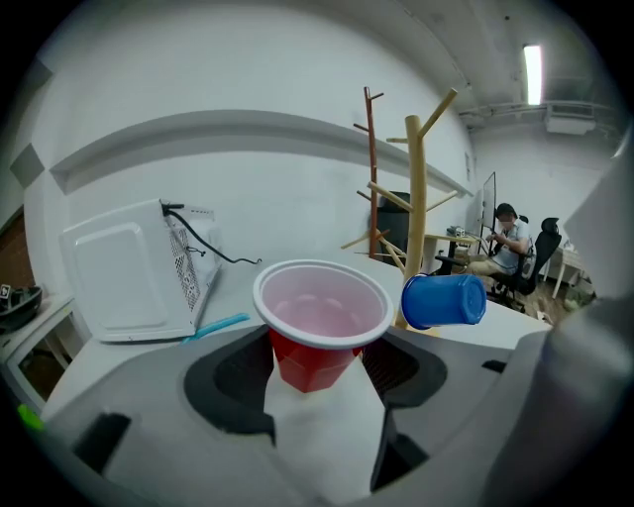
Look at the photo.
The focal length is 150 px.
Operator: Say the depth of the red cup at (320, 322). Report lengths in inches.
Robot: 4.0 in.
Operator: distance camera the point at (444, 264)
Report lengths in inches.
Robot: 38.7 in.
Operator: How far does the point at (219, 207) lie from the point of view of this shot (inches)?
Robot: 26.7 in.
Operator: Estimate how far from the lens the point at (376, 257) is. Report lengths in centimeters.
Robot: 116.2 cm.
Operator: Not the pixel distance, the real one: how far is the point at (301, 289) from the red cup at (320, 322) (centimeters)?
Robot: 2.8 cm.
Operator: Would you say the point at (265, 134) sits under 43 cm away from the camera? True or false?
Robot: False.
